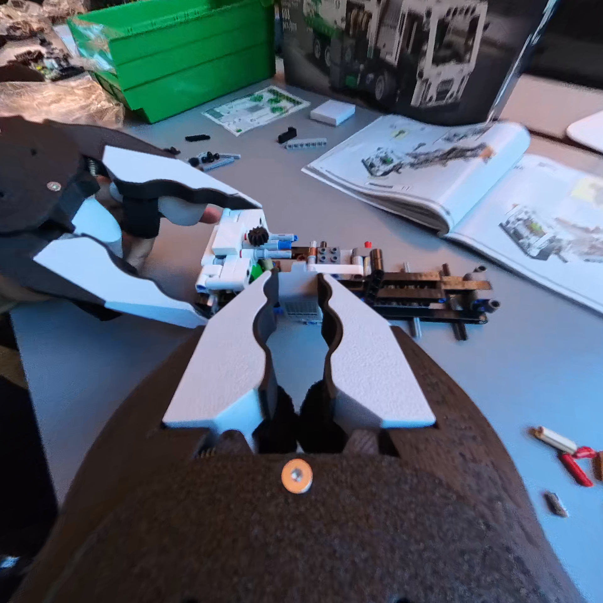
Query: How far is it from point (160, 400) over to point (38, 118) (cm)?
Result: About 59.6 centimeters
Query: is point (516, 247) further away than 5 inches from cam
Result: Yes
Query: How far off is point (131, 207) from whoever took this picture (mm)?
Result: About 175 millimeters
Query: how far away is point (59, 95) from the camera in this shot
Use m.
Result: About 0.457 meters
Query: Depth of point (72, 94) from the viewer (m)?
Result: About 0.462 meters
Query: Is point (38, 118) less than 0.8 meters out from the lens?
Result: Yes
